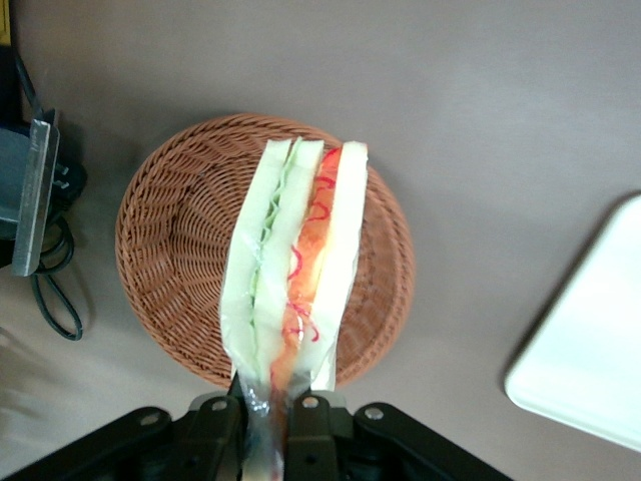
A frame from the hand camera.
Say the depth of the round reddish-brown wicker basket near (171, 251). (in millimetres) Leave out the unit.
425
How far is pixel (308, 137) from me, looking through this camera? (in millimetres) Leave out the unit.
325
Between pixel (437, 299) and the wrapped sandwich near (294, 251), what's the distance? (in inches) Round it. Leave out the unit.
13
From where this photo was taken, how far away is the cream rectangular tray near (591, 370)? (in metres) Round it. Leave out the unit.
0.42
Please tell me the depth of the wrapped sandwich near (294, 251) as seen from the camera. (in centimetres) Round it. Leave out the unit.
13
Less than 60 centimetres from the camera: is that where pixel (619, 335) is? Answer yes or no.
yes
